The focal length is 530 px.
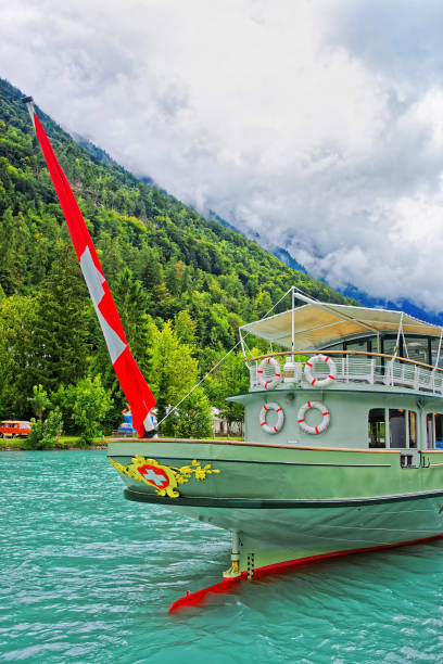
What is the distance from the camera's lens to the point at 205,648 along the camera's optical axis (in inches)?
273

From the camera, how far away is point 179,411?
173 ft

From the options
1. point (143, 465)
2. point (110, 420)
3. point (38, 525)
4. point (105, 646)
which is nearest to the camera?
point (105, 646)

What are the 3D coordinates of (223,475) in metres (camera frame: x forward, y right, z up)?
(8.66, 0.03, -2.34)

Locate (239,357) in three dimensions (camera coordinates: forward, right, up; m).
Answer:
(59.69, 2.01, -2.86)

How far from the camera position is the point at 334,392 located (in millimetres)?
10711

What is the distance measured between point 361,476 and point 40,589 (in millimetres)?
6019

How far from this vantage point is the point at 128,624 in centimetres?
760

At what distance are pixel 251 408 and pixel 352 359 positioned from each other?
252cm

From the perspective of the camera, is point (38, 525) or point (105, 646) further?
point (38, 525)

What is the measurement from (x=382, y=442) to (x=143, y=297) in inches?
2150

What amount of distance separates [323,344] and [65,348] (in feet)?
146

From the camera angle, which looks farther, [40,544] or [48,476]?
[48,476]

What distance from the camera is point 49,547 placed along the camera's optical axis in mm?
12062

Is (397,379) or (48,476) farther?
(48,476)

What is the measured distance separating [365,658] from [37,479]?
21.0 m

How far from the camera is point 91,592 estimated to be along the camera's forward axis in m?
8.87

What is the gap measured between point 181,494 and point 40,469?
75.0ft

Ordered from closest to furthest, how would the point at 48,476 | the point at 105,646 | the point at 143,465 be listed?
the point at 105,646 → the point at 143,465 → the point at 48,476

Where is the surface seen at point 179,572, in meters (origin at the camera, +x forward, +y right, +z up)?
(10.00, -0.78, -4.51)

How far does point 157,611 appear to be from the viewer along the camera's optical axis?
8094mm

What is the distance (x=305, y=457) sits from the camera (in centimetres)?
926

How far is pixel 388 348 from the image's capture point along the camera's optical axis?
576 inches
